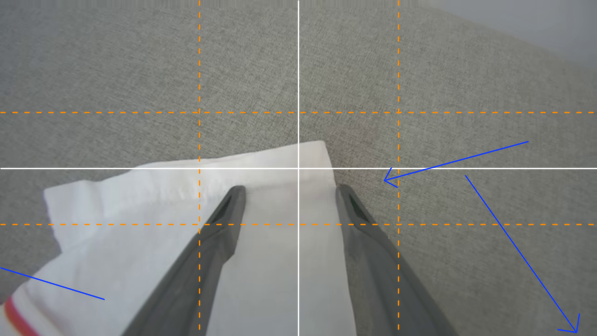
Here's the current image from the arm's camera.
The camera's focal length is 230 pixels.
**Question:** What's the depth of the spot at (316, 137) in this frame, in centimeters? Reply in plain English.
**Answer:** Looking through the camera, the spot at (316, 137) is about 10.9 cm away.

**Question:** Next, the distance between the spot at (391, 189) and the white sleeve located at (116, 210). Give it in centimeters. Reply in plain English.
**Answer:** The white sleeve located at (116, 210) lies at a distance from the spot at (391, 189) of about 12.2 cm.

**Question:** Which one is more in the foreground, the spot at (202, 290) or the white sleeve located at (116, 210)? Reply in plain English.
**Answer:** For the spot at (202, 290) versus the white sleeve located at (116, 210), closer to the camera is the spot at (202, 290).

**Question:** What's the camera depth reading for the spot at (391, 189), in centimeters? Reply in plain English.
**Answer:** The camera sees the spot at (391, 189) at a depth of 10.3 cm.

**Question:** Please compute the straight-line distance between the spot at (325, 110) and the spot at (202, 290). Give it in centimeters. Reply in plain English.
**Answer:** The estimated distance from the spot at (202, 290) to the spot at (325, 110) is 9.1 cm.

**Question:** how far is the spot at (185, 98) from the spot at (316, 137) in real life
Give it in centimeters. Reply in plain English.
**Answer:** distance from the spot at (316, 137) to the spot at (185, 98) is roughly 6.9 cm

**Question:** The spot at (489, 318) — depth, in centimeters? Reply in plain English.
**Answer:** The spot at (489, 318) sits 8.8 cm from the camera.

